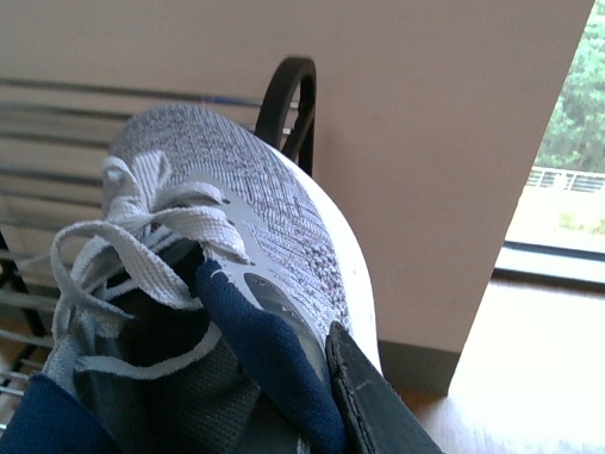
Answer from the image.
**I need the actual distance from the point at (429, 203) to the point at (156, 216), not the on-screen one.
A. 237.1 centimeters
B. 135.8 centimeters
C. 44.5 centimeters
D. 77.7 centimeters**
C. 44.5 centimeters

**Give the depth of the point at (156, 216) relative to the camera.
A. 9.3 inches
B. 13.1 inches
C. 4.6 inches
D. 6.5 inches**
C. 4.6 inches

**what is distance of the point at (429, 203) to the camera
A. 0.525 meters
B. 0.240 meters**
A. 0.525 meters

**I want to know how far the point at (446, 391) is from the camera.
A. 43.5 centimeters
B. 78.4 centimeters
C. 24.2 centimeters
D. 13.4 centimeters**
B. 78.4 centimeters

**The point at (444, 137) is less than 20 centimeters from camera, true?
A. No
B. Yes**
A. No

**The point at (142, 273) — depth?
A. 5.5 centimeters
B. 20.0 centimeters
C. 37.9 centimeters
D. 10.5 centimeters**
D. 10.5 centimeters

